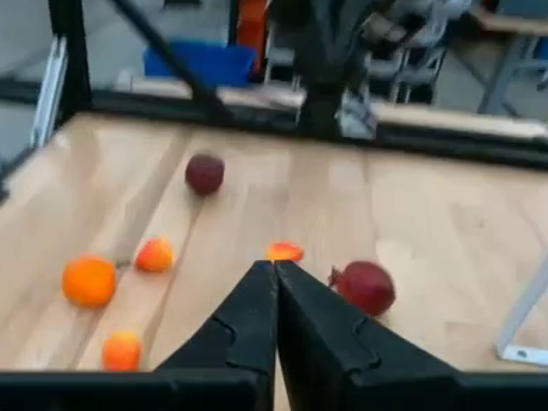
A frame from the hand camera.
Operator: Tell me the distance between the dark red fruit near 364,287 and the spot at 530,137. (Unit: cm) Digits only.
Robot: 48.6
Operator: How long would a straight line from the spot at 372,196 to the spot at 325,25 be (cm)? Digits only.
Robot: 26.8
Operator: How far off is the spot at 193,49 from the spot at 366,150 (cm)? Digits only.
Robot: 200.2
Operator: In this picture, how far from the camera is the dark red fruit near 364,287 (cm)? Digits only.
Robot: 37.6
Operator: How far would I have to move to get from the spot at 491,239 to the spot at 537,118 in a straight line (cm)? Digits only.
Robot: 310.9
Operator: what depth is the spot at 491,239 at
(Unit: cm) Digits only.
Robot: 51.4
